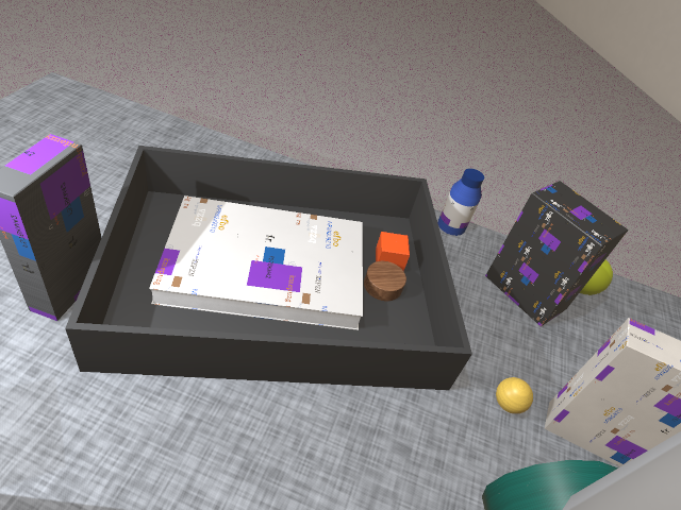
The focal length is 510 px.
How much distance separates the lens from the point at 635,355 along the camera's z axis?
0.464 meters

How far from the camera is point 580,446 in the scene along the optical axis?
568 millimetres

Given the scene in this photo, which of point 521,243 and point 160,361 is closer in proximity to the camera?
point 160,361

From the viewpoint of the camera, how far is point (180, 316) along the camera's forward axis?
594 millimetres

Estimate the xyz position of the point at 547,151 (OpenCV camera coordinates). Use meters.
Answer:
(0.967, -0.485, 2.400)

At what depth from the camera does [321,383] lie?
567 mm

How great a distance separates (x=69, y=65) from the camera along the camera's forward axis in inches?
86.45

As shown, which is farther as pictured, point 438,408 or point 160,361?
point 438,408

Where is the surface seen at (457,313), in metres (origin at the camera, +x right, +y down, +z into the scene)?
(0.130, 0.066, 0.574)

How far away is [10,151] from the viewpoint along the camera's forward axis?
0.744 m

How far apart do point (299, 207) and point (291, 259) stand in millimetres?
139

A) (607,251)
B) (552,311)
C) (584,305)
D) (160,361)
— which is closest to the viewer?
(160,361)

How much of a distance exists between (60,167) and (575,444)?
60.8 centimetres

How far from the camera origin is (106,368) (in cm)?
52.6

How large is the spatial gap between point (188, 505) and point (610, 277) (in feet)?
1.966

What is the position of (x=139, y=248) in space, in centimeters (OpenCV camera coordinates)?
(-25.6, -0.9, 65.5)

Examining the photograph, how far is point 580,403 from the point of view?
1.735 feet

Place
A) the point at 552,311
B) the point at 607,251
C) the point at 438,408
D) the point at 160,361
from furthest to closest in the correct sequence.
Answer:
the point at 552,311 → the point at 607,251 → the point at 438,408 → the point at 160,361

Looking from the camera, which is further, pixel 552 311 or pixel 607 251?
pixel 552 311

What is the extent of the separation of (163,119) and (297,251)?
15.32 inches

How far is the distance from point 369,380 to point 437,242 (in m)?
0.199

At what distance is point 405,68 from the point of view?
2759 mm

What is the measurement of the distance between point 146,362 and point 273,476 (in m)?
0.172
